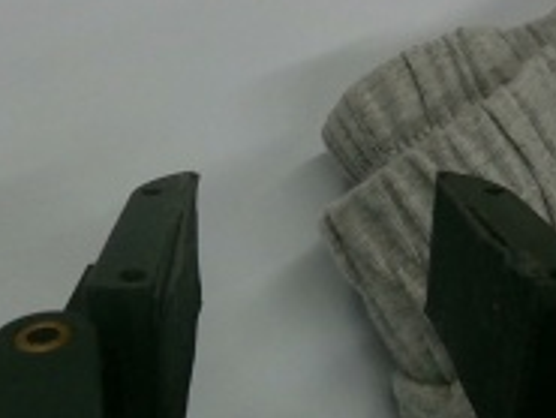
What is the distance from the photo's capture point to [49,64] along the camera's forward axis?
17.3 cm

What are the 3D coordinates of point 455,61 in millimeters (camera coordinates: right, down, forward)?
(45, -38, 166)

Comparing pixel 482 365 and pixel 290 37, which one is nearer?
pixel 482 365

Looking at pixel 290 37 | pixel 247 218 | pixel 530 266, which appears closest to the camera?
pixel 530 266

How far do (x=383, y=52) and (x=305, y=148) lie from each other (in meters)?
0.043

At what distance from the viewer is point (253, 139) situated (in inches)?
6.93

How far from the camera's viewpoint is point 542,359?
0.074 metres

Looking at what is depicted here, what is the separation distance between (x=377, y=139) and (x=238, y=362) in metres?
0.063

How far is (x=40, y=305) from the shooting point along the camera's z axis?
0.488 feet

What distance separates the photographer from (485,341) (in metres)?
0.084

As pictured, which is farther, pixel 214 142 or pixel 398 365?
pixel 214 142

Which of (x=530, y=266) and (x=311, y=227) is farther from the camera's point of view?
(x=311, y=227)

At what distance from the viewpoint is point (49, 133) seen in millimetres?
165

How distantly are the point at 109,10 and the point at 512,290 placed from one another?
0.479ft

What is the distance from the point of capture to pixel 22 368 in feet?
0.212

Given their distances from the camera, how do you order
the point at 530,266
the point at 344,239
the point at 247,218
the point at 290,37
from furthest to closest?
the point at 290,37 > the point at 247,218 > the point at 344,239 > the point at 530,266

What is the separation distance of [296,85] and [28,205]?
79 millimetres

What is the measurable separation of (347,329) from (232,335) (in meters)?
0.028

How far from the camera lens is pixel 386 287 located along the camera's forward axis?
0.142m

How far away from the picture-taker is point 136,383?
0.075 m

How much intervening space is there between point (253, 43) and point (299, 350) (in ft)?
0.290

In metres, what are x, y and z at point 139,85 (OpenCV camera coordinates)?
(-0.038, -0.034, 0.176)

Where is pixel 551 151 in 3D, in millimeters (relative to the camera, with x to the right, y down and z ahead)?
(68, -14, 162)
